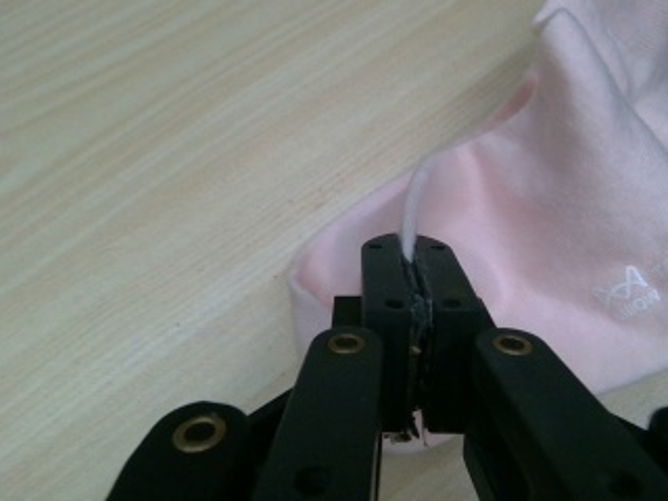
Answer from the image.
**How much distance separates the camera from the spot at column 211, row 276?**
Around 153 millimeters

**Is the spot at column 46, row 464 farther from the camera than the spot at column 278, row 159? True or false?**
False

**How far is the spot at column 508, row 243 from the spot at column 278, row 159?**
Around 92 millimeters

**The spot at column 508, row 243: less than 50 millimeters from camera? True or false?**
False

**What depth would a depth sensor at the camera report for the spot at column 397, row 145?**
Around 169 millimeters

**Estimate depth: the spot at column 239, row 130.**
Around 178 millimeters

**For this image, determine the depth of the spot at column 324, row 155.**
Around 170 millimeters

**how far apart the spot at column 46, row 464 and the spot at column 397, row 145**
Around 150 millimeters

